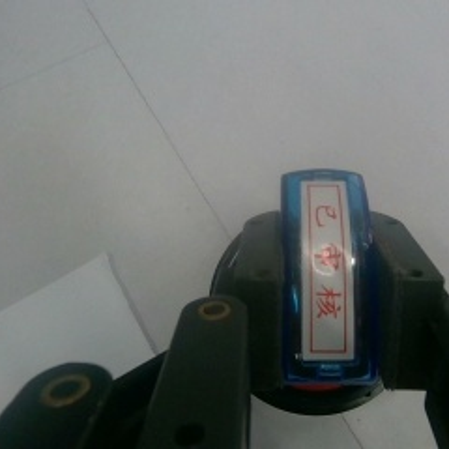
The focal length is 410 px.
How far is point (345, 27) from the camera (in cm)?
19.3
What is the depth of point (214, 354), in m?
0.060
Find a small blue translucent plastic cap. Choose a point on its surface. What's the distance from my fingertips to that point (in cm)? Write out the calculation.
Where the fingertips would meet: at (315, 247), depth ≈ 11.2 cm
Small blue translucent plastic cap: at (330, 347), depth ≈ 8.2 cm
Ahead = object depth - fingertip depth = 8.2 - 11.2 = -3.0 cm
Right of the fingertips ≈ 0.1 cm
Down from the fingertips ≈ 1.8 cm
Distance = √(ahead² + right² + down²) = √((-3.0)² + 0.1² + 1.8²) = 3.5 cm
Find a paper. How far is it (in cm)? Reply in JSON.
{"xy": [70, 324], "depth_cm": 14.4}
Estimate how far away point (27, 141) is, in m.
0.168
